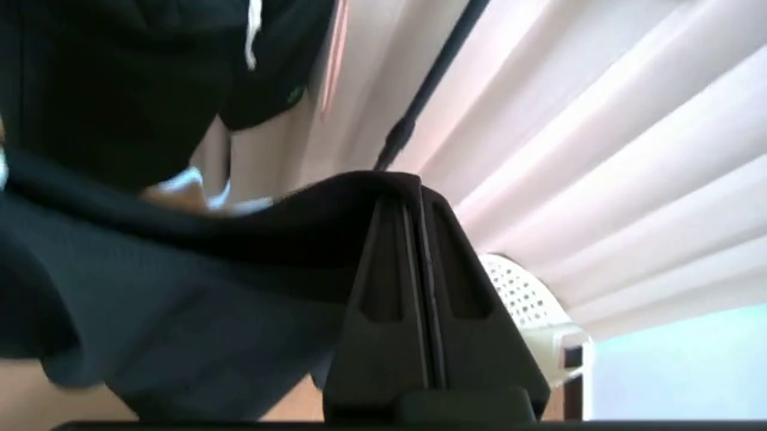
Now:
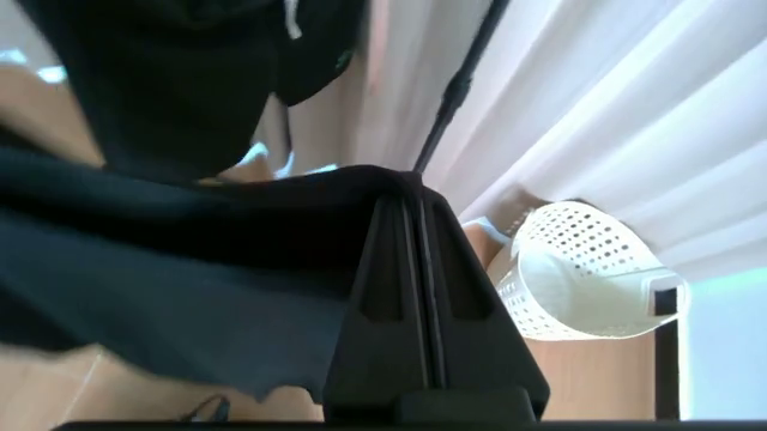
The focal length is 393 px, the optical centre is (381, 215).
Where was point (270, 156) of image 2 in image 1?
[205, 184]
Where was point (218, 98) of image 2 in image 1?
[162, 110]
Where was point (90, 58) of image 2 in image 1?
[26, 42]
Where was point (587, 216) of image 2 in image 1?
[509, 271]
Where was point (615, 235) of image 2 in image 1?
[532, 290]
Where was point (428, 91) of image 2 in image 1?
[372, 137]
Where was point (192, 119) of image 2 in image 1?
[130, 126]
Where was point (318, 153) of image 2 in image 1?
[256, 184]
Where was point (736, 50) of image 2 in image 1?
[628, 135]
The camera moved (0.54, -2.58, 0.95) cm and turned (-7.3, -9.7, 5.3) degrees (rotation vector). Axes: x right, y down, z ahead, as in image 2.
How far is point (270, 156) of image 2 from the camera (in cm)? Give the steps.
Match in image 1: (205, 184)
Lens distortion: small
Corrected for the turn = (205, 184) rotated by (7.3, 9.7, -5.3) degrees = (274, 149)
Disparity in y = 149 - 156 = -7 px, too small to triangulate
Depth: about 127.9 cm
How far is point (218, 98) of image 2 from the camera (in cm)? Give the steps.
Match in image 1: (162, 110)
Lens distortion: small
Corrected for the turn = (162, 110) rotated by (7.3, 9.7, -5.3) degrees = (226, 82)
Disparity in y = 82 - 98 = -16 px
Pixels from centre = 82 - 215 = -133 px
Depth = (focal length * move down - pixels from centre * move ahead) / disparity = (393 * (-2.58) - (-133) * 0.95) / (-16) = (-1013.94 - (-126.35)) / (-16) = -887.59 / (-16) = 55.5 cm
